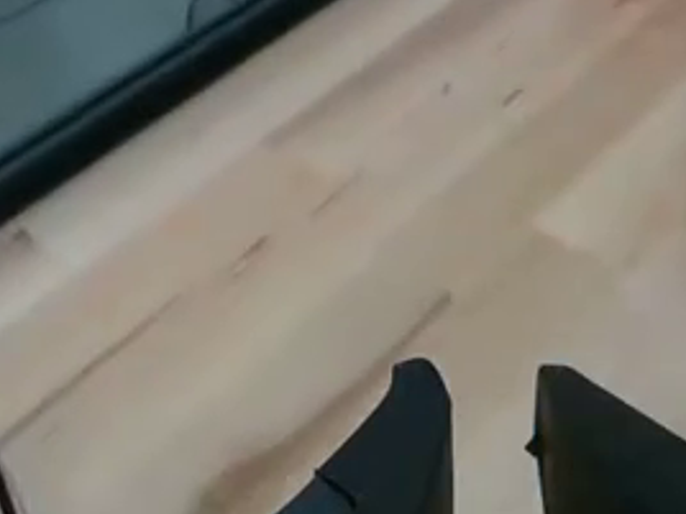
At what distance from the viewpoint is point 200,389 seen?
30.5 centimetres

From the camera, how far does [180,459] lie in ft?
0.945

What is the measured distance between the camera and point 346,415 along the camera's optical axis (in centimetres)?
28.6

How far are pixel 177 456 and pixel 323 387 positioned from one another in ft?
0.180

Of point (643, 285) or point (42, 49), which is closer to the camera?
point (643, 285)

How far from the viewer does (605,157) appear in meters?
0.341

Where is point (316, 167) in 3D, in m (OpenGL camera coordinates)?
(-0.011, 0.039, -0.369)

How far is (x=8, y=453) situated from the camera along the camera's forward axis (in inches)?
11.93

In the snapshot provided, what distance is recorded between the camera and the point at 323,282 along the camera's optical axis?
1.072ft

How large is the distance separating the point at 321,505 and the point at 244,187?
0.308m

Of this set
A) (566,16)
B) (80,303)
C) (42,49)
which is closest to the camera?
(80,303)

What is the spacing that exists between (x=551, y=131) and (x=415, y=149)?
0.060m

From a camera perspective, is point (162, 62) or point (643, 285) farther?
point (162, 62)

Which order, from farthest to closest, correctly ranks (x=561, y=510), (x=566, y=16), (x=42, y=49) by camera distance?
(x=42, y=49)
(x=566, y=16)
(x=561, y=510)

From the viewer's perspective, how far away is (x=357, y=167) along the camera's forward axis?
0.365 metres

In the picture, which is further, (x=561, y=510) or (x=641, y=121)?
(x=641, y=121)

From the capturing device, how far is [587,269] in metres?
0.306

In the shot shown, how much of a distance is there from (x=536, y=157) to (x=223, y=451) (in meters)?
0.175

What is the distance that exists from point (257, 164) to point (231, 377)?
111 millimetres

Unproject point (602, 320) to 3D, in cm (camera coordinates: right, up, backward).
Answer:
(9.3, -2.3, -29.0)

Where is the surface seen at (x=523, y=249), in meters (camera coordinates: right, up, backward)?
(0.070, 0.003, -0.318)

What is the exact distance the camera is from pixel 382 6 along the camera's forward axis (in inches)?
17.35
